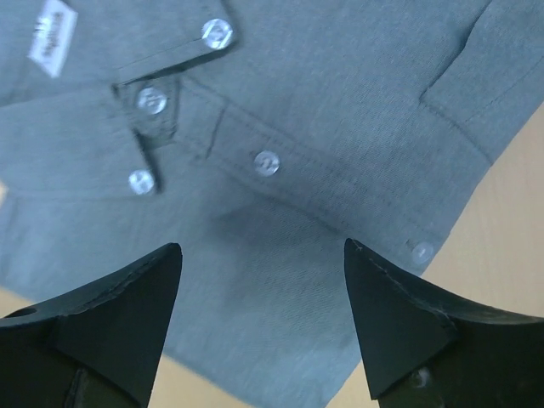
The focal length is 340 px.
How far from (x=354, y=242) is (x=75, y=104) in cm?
14.5

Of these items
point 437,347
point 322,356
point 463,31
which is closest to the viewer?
point 437,347

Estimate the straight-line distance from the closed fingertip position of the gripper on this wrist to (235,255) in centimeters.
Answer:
3.9

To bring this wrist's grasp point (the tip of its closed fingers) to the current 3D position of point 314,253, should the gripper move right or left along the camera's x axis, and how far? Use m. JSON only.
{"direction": "right", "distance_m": 0.027}

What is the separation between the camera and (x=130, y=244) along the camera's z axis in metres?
0.18

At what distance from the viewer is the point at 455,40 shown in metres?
0.16

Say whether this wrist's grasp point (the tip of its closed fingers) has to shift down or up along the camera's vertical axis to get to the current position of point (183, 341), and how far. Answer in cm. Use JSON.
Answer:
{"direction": "down", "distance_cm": 6.0}

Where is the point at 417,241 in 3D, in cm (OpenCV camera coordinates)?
(7.5, 1.8, 17.4)

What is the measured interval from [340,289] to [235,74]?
0.409 ft

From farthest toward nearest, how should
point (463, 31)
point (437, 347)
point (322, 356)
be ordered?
1. point (322, 356)
2. point (463, 31)
3. point (437, 347)

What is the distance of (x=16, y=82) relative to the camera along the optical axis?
16.5 centimetres

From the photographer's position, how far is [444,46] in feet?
0.52

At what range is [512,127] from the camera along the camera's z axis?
16.4cm

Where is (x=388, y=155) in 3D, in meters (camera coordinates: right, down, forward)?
(0.056, -0.025, 0.163)

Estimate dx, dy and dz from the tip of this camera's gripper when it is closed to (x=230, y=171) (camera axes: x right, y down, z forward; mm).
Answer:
(-17, -37, 22)

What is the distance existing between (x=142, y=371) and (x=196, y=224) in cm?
8.8

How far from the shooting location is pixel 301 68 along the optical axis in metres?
0.16

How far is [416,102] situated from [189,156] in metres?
0.12

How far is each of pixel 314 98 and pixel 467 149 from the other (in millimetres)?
81

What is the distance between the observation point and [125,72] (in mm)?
156

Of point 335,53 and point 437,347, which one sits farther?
point 335,53

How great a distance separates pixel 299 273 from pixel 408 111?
3.90 inches

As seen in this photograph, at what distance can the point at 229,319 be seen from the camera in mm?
193

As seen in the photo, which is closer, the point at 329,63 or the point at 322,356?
the point at 329,63

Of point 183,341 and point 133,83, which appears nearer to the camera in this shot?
point 133,83

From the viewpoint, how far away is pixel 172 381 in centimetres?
22.3

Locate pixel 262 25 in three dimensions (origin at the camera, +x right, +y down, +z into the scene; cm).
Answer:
(-0.5, -8.5, 15.7)
